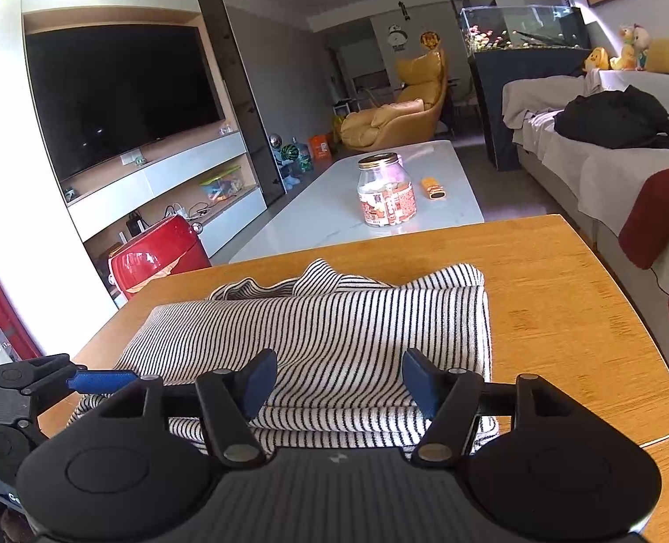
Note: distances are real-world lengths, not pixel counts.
<question>Based on this photo, what's the distance between pixel x=379, y=190 and pixel x=508, y=474?</question>
<answer>2.2 feet.</answer>
<question>Based on this photo, what's the distance between pixel x=426, y=122 and pixel x=368, y=44?</question>
<answer>14.3 feet.</answer>
<question>Based on this photo, what's the distance between pixel x=284, y=100 and pixel x=414, y=123?</question>
<answer>8.1 feet.</answer>
<question>Estimate how far from the lens pixel x=414, y=123 is.</question>
<answer>6.7 feet.</answer>
<question>Tell me how far into the scene pixel x=368, y=44 sits, measured from the camera.</question>
<answer>16.6 feet.</answer>
<question>Let me know the depth of pixel x=404, y=73.</question>
<answer>8.0 feet.</answer>
<question>Estimate the camera's range to pixel x=284, y=100.</question>
<answer>12.6 feet.</answer>
<question>Say the depth of pixel x=379, y=190.</question>
<answer>2.2 feet.</answer>
